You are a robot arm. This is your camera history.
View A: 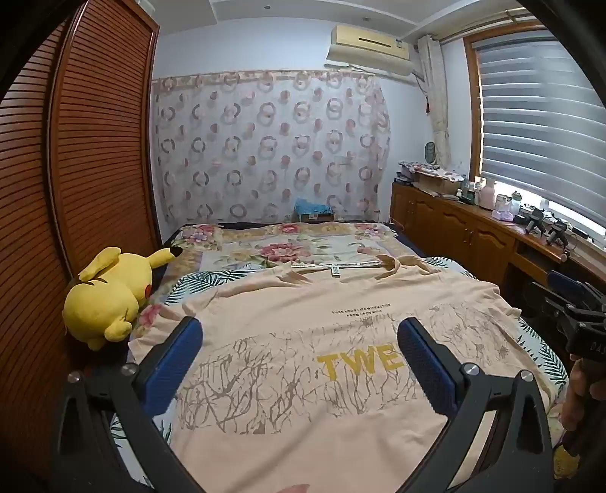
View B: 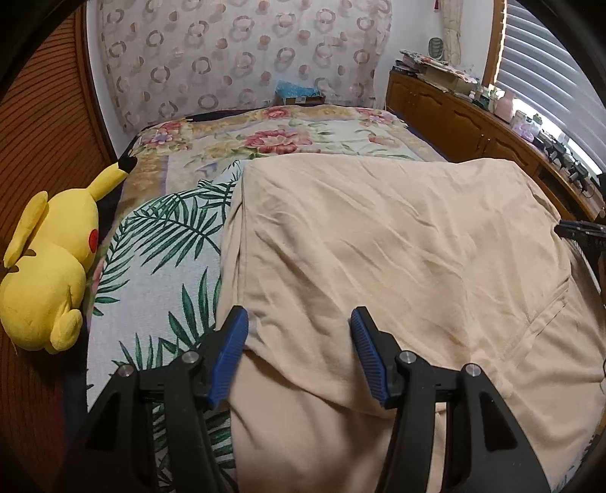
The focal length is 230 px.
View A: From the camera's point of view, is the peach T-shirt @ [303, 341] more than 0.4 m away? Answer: No
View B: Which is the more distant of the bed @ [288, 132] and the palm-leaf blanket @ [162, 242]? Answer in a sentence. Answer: Given the bed @ [288, 132] and the palm-leaf blanket @ [162, 242], the farther one from the lens is the bed.
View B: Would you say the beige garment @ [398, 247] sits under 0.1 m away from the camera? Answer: No
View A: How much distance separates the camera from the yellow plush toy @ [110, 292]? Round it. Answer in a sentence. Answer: The distance from the camera to the yellow plush toy @ [110, 292] is 0.5 m.
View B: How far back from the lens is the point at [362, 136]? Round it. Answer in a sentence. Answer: The point at [362, 136] lies at roughly 0.9 m from the camera.
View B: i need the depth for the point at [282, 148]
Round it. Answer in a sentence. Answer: Measured from the camera, the point at [282, 148] is 0.8 m away.
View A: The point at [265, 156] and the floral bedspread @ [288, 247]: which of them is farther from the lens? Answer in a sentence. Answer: Between the point at [265, 156] and the floral bedspread @ [288, 247], the one lying at greater depth is the point at [265, 156].
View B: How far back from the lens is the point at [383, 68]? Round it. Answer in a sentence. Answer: Looking through the camera, the point at [383, 68] is about 1.5 m away.
